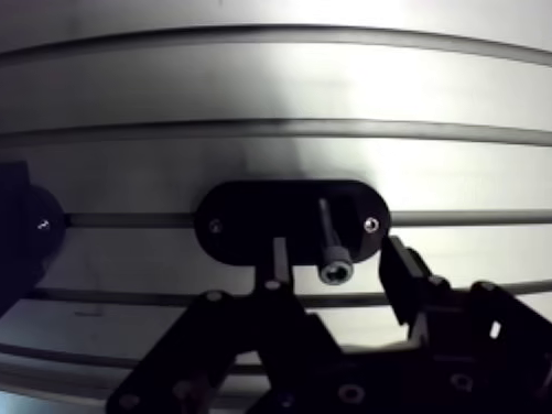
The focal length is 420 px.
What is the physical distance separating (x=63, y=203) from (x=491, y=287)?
0.22 meters

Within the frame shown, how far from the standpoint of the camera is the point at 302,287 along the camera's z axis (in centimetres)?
24.1

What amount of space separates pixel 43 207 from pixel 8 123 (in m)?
0.06

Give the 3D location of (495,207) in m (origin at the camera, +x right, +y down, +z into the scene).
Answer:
(0.132, 0.000, 0.230)

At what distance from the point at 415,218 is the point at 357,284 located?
0.05m

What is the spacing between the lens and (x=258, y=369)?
26.0 cm

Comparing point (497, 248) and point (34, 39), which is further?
point (497, 248)

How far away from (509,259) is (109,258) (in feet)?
0.81

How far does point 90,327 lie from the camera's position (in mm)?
247

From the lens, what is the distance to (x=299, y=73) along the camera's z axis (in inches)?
8.25

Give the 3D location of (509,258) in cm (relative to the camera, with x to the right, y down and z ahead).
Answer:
(14.9, 3.2, 23.9)

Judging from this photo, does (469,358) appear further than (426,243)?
No

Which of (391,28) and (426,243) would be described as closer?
(391,28)

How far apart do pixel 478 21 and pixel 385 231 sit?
132 mm

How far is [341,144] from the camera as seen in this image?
21.9cm

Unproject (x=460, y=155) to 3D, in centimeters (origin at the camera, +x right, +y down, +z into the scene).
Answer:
(10.4, -2.9, 22.2)

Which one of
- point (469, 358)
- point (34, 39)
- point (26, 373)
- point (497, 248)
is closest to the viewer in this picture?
point (469, 358)

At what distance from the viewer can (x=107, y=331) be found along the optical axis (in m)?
0.25

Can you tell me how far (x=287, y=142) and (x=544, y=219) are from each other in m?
0.18

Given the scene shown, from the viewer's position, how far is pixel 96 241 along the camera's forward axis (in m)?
0.23

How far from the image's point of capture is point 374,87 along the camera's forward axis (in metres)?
0.21

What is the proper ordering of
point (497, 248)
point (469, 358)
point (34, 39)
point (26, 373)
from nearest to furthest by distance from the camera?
point (469, 358), point (34, 39), point (497, 248), point (26, 373)

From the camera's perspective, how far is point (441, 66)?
0.686 ft
